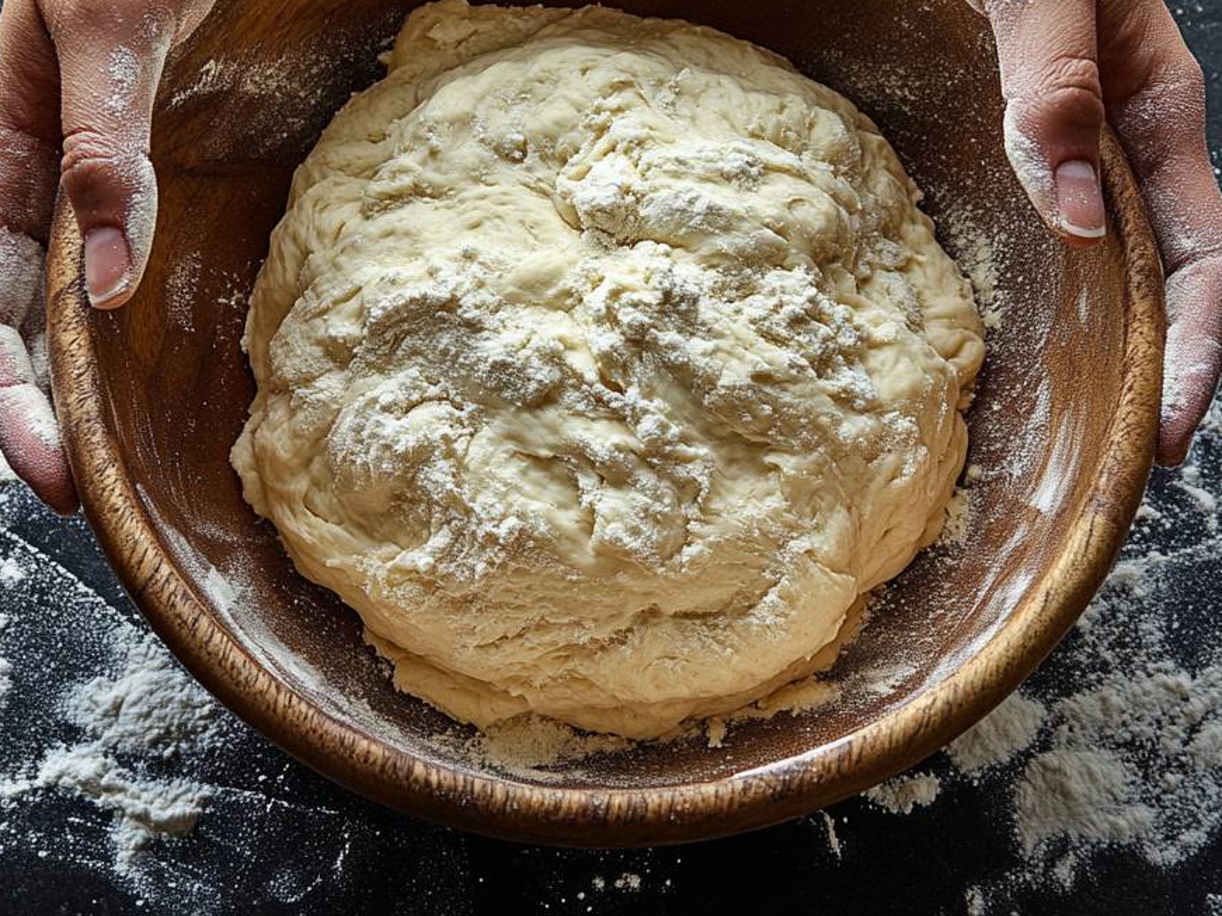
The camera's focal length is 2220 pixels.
the dough at (603, 371) depth = 49.6 centimetres.
range to the point at (1062, 124) = 49.0 centimetres.
the point at (734, 362) camera distance = 49.4 centimetres.
camera-to-point at (1085, 697) distance = 57.4 centimetres.
the point at (825, 204) depth estimate = 51.4 centimetres.
